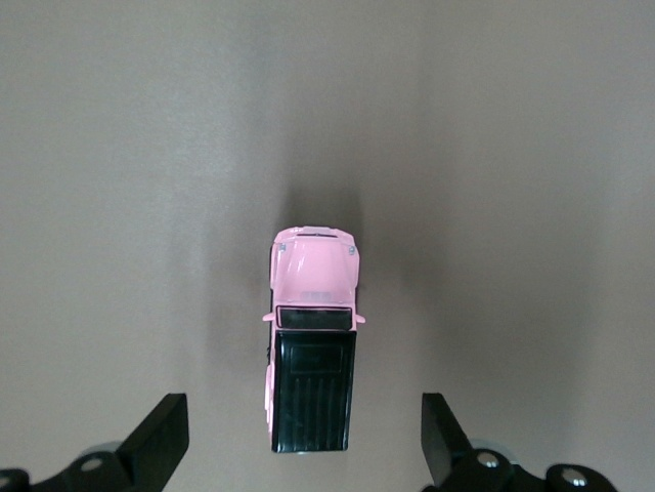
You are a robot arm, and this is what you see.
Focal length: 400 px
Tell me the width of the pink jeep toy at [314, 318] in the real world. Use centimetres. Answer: Around 4.5 centimetres across.
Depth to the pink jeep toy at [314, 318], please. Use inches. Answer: Roughly 8.4 inches from the viewpoint.
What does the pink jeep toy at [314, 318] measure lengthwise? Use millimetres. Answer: Probably 123 millimetres.
